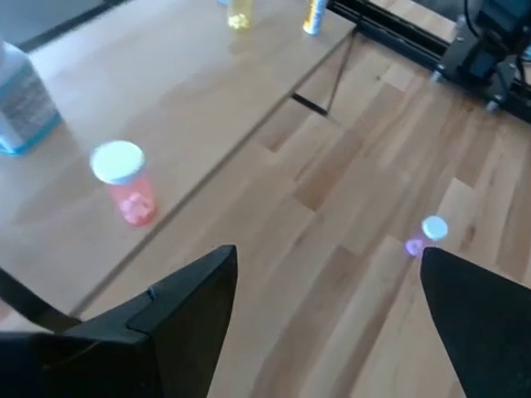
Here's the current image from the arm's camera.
1. relative position of the pink vial located at (118,156) wrt fingertips in gripper coords
left 11.3 cm, up 1.2 cm and forward 9.8 cm
2. What is the large white labelled bottle located at (0,104)'s position relative to the fingertips, in the tool frame?
left 20.1 cm, up 3.7 cm and forward 13.2 cm
